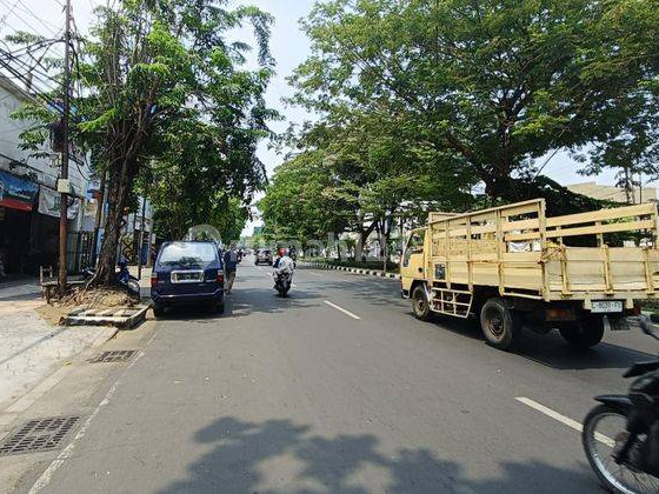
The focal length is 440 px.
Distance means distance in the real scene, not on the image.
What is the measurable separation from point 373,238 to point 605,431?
49.2 m

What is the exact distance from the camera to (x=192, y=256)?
10.6m

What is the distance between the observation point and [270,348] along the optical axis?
714 centimetres

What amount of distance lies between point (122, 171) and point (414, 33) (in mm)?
8907

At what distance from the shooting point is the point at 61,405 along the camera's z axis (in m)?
4.58

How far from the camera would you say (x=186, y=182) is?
14103 millimetres

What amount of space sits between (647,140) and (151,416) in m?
14.8

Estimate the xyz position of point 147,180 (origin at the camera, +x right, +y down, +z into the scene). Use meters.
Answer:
(-6.99, -2.55, 16.55)

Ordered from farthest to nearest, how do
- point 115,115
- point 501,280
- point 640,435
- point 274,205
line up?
point 274,205 → point 115,115 → point 501,280 → point 640,435

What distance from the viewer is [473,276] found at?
26.2 ft

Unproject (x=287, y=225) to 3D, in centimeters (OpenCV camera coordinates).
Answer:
(-496, -255, 5156)

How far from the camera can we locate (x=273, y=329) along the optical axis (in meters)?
8.82

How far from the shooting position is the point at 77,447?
3.57m

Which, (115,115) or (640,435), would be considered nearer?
(640,435)

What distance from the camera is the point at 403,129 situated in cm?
1294

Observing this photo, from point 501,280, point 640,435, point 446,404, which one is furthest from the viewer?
point 501,280

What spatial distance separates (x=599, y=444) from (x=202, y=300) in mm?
8583

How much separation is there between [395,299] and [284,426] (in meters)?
10.7

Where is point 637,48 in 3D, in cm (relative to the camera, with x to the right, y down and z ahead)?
(673, -436, 1025)

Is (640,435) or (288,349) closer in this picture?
(640,435)

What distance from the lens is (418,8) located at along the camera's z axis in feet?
40.3

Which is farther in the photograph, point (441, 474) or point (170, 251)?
point (170, 251)

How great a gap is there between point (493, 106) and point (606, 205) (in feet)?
19.5
